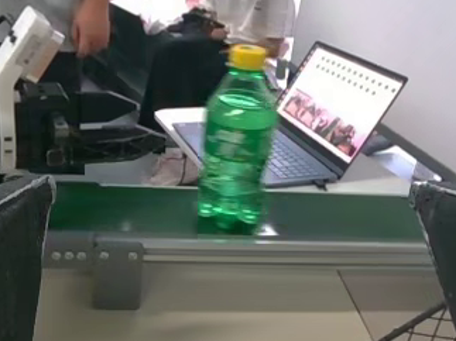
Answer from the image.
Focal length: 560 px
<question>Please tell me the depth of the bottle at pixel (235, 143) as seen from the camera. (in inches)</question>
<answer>18.4 in.</answer>
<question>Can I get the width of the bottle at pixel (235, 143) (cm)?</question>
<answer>It measures about 5.9 cm.</answer>
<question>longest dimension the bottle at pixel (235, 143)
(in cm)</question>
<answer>About 16.7 cm, I think.</answer>
